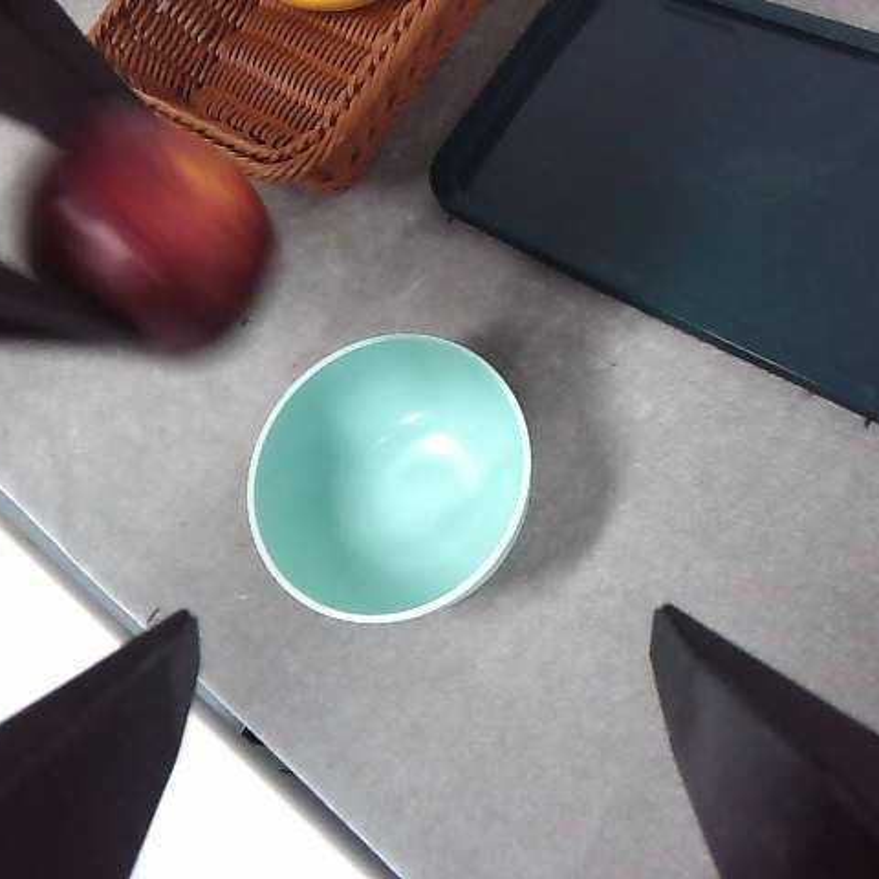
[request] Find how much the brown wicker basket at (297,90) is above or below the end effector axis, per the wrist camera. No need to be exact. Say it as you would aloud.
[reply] up by eighty-six millimetres
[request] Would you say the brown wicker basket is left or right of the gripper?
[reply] left
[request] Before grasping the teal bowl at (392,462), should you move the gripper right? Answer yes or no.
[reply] no
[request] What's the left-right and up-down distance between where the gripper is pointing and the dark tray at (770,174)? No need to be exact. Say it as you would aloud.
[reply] right by one hundred fifty-four millimetres, then up by forty-seven millimetres
